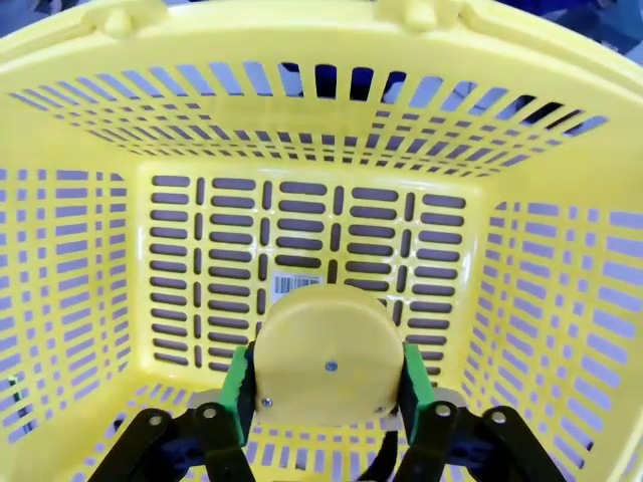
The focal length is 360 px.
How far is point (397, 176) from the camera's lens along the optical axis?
10.26 inches

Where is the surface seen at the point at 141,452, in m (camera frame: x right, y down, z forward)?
(-0.049, 0.055, 0.079)

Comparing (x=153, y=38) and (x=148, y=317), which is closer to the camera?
(x=153, y=38)

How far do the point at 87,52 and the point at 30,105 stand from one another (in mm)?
79

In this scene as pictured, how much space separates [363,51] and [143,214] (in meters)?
0.241

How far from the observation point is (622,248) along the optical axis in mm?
128

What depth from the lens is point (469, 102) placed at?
0.400 feet

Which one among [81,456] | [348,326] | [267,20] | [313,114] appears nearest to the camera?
[267,20]

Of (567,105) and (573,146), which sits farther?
(573,146)

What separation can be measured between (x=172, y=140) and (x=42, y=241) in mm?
106

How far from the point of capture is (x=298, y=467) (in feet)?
0.708

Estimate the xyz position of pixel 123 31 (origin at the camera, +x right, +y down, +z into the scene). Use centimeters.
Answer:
(-5.9, -6.5, 8.3)

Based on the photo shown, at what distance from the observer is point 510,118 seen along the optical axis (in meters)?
0.129

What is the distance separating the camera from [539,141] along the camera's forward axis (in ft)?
0.474

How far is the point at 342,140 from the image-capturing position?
0.189 metres

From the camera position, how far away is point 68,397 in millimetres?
200

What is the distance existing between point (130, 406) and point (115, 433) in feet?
0.117

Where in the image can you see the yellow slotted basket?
(91, 250)
